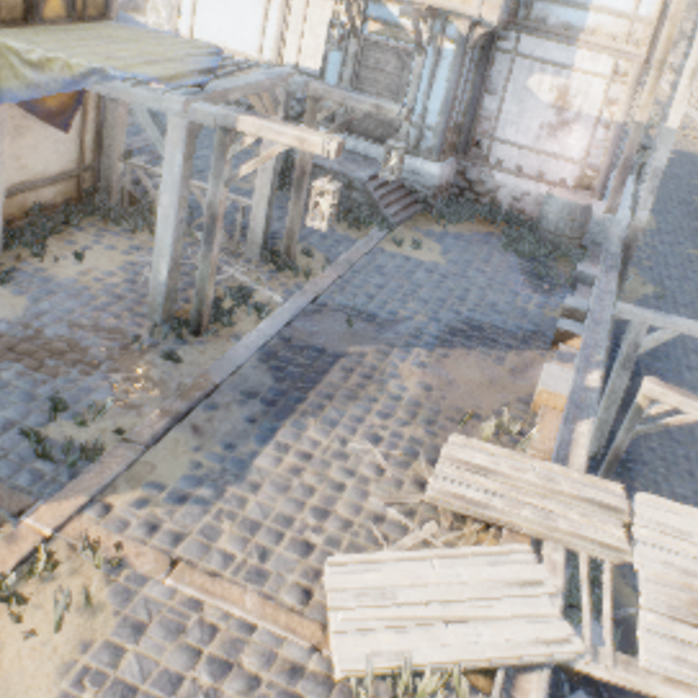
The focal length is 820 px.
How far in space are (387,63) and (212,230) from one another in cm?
797

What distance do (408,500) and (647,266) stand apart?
16309 millimetres

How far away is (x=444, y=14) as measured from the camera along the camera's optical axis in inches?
604

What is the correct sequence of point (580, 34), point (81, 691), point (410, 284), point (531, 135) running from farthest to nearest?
point (531, 135)
point (580, 34)
point (410, 284)
point (81, 691)

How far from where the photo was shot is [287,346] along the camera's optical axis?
36.0 feet

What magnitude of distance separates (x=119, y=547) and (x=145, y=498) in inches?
30.5

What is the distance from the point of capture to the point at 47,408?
892cm

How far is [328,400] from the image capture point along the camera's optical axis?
1004 cm

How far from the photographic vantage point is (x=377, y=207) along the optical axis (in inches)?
612

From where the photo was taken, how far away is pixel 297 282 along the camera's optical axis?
12747mm

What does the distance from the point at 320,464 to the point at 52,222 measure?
6.29m

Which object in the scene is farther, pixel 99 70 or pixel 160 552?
pixel 99 70

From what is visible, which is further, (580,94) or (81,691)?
(580,94)

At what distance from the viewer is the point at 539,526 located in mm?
8261

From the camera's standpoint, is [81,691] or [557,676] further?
[557,676]

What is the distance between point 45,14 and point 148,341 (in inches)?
193

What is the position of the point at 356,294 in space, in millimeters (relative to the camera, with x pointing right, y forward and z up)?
(140, 12748, 904)

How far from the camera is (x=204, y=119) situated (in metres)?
9.42

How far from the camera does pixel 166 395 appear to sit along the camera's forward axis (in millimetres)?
9520

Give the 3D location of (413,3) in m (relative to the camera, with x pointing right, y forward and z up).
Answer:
(1.27, 15.47, 6.83)

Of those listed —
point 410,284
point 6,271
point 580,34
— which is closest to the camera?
point 6,271

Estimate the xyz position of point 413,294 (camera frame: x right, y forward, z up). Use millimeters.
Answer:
(1051, 13140, 933)

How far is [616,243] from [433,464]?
9.39m
